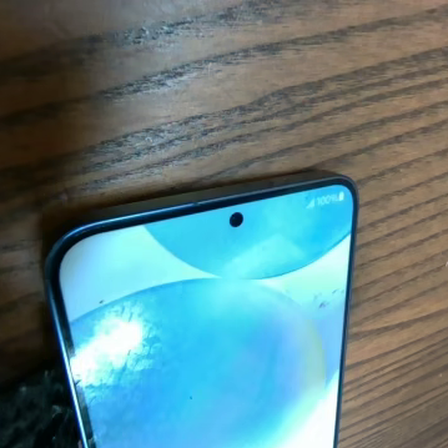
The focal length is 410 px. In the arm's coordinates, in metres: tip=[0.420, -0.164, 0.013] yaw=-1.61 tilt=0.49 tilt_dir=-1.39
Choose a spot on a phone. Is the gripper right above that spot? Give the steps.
Phone: pixel (200, 276)
Going straight down, the gripper lands at: (254, 335)
Error right in the image: about -0.014 m
Error up in the image: about 0.020 m
Image right, in the arm's axes = (cos(yaw), sin(yaw)) = (cos(-1.61), sin(-1.61)) = (-0.039, -0.999)
Image up, in the arm's axes = (-sin(yaw), cos(yaw)) = (0.999, -0.039)
Move = error right * image right + error up * image up = -0.014 * (-0.039, -0.999) + 0.020 * (0.999, -0.039) = (0.021, 0.013) m
Target = tip + move = (0.420, -0.164) + (0.021, 0.013) = (0.441, -0.151) m
Distance to move = sqrt(0.021^2 + 0.013^2) = 0.025 m
Lined up (within 0.02 m)? 0.025 >= 0.02, so no
